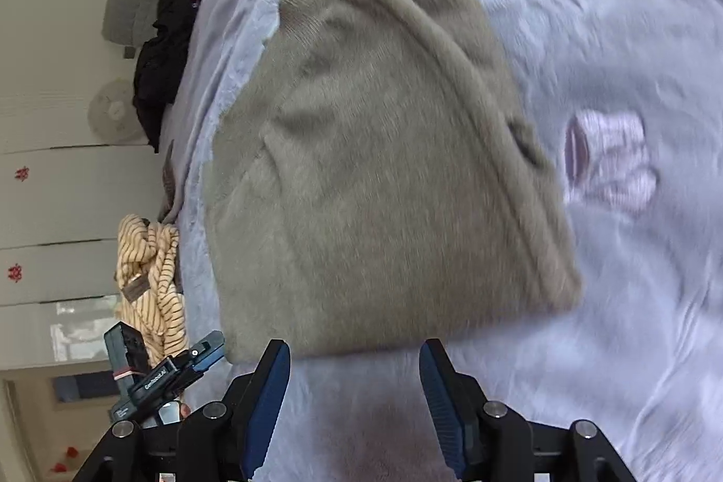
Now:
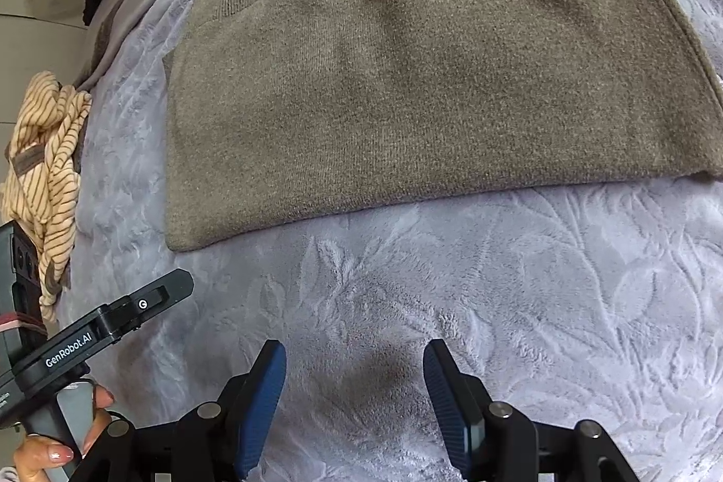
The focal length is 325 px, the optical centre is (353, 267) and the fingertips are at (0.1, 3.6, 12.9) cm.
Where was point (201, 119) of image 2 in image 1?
[230, 278]
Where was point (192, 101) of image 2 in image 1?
[223, 264]
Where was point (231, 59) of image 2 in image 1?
[234, 237]
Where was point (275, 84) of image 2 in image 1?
[256, 263]
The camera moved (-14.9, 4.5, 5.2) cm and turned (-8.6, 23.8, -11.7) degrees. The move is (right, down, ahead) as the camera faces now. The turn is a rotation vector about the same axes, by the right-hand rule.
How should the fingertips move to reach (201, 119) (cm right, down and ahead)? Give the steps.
Match in image 1: (230, 278)
Lens distortion: too large to triangulate
Estimated depth ≈ 22.2 cm
Right of the camera ≈ -12.3 cm
Down from the camera ≈ -11.9 cm
Offset = (right, down, depth) - fingertips = (-12.3, -11.9, 22.2) - (0.1, 3.6, 12.9) = (-12.4, -15.5, 9.3) cm
If I closed now, would that point be between the fingertips? no
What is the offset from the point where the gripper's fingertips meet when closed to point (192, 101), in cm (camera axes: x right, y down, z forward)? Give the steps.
Match in image 1: (223, 264)
Lens distortion: too large to triangulate
Estimated depth ≈ 22.5 cm
Right of the camera ≈ -13.8 cm
Down from the camera ≈ -14.1 cm
Offset = (right, down, depth) - fingertips = (-13.8, -14.1, 22.5) - (0.1, 3.6, 12.9) = (-13.9, -17.7, 9.6) cm
If I closed now, would that point be between the fingertips? no
